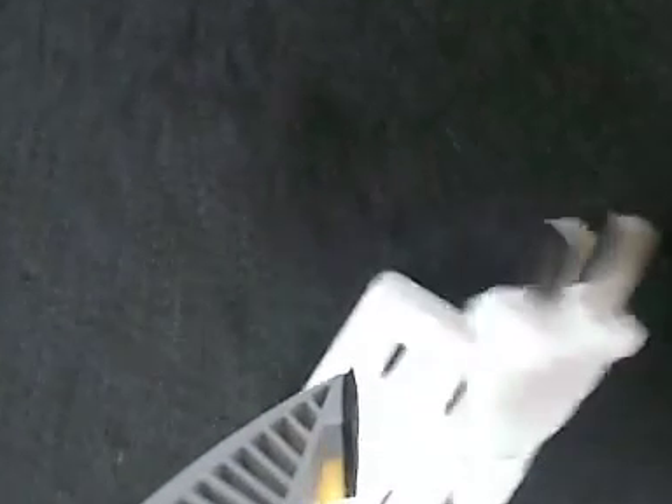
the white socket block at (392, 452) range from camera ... 0.143 m
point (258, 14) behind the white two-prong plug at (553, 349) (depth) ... 0.020 m
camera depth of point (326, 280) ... 0.150 m
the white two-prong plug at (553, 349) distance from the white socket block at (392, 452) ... 0.036 m
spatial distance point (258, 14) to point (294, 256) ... 0.044 m
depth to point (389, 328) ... 0.141 m
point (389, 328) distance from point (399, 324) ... 0.002 m
